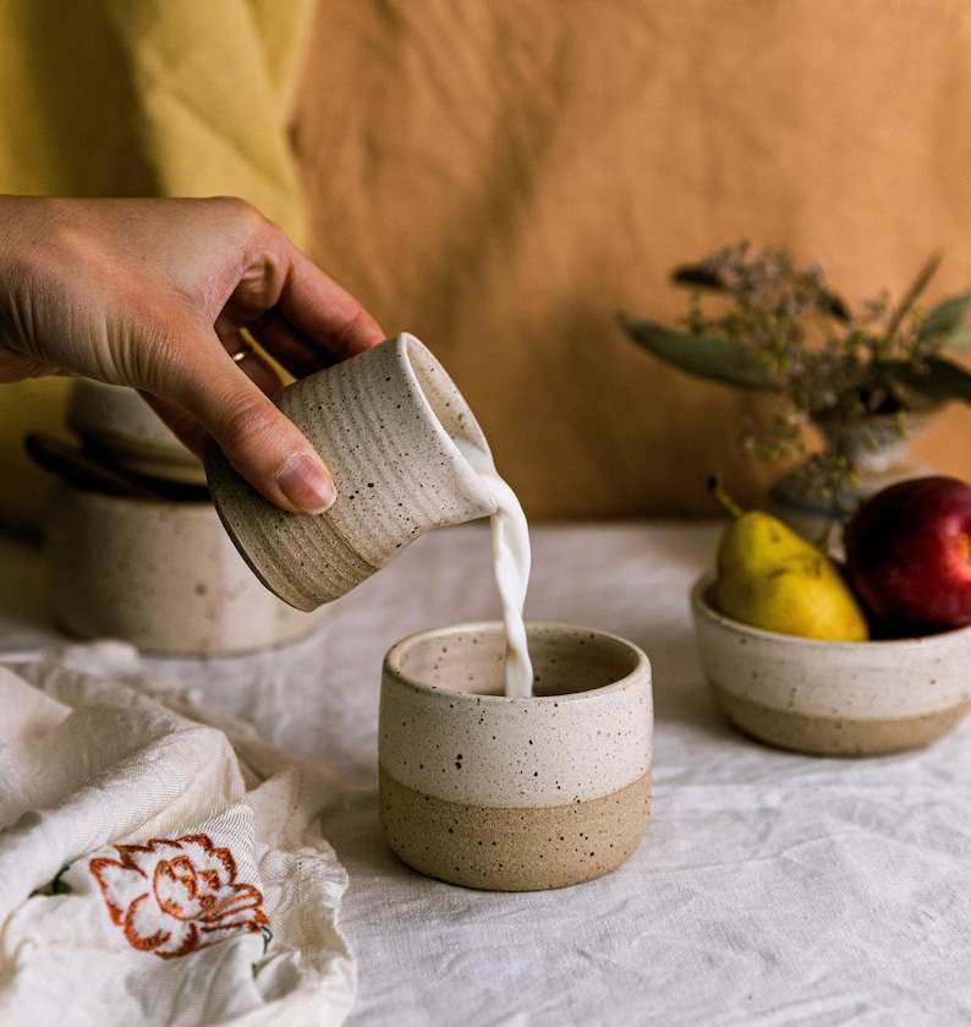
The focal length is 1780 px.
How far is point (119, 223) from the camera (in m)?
0.575
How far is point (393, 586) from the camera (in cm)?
86.6
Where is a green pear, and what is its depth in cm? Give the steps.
Position in the image: (783, 583)
Opposite edges: (720, 540), (867, 638)
Apparent span = sqrt((867 - 720)^2 + (638 - 540)^2) = 177 px
Actual span: about 6.5 cm
Depth = focal length * actual span / apparent span = 1780 * 6.5 / 177 = 65.4 cm
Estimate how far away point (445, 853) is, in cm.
54.7
